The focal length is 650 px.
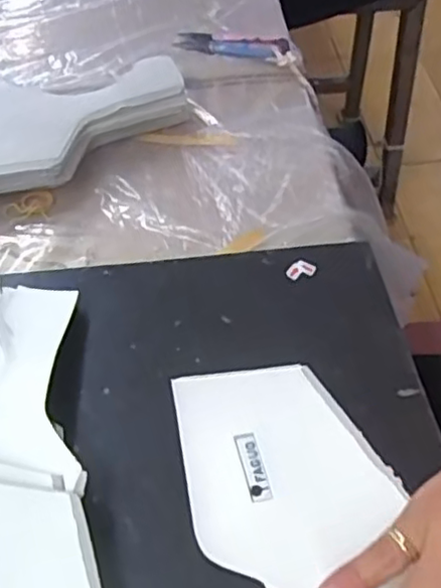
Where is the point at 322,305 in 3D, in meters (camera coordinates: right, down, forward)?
(0.059, 0.006, 0.399)

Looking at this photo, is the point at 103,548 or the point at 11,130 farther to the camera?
the point at 11,130

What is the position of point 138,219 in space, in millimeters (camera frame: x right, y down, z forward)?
(-59, -52, 453)

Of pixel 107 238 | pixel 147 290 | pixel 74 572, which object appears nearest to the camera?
pixel 74 572

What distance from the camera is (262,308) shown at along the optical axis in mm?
396

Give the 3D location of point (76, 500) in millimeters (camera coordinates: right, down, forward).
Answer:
(-67, 95, 300)

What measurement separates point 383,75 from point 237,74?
0.943m

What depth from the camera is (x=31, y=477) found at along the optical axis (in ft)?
0.995

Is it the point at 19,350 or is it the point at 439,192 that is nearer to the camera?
the point at 19,350

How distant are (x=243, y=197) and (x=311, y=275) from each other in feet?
0.283

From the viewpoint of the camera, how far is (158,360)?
14.68 inches

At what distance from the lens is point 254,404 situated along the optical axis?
0.363m

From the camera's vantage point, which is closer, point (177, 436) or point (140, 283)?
point (177, 436)

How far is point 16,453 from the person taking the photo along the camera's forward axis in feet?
1.018

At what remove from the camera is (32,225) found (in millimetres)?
445

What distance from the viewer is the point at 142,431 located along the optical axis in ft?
1.149

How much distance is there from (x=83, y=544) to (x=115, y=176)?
0.272 m

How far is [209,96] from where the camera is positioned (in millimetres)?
537

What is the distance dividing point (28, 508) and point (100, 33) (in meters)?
0.434

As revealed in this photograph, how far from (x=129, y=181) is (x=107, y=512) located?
0.796 ft

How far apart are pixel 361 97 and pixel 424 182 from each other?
0.231 meters

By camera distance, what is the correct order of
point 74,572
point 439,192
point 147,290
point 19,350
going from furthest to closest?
point 439,192, point 147,290, point 19,350, point 74,572

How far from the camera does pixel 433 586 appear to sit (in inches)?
11.35
